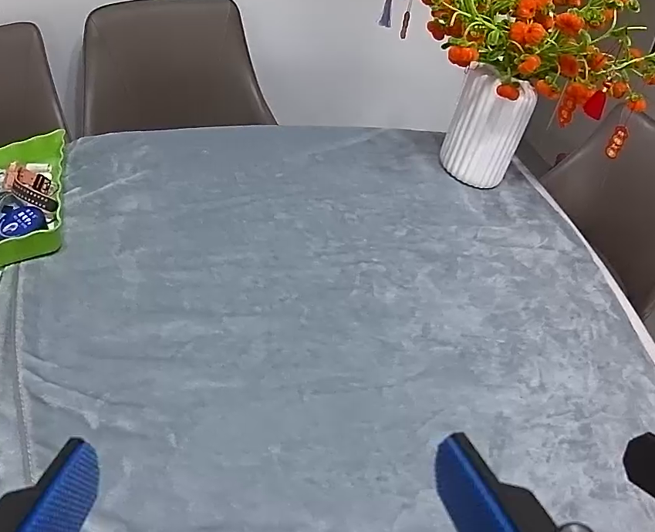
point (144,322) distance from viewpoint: 46.4cm
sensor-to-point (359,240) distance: 61.6cm
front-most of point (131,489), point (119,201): point (131,489)
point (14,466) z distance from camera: 32.4cm
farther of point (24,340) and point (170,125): point (170,125)
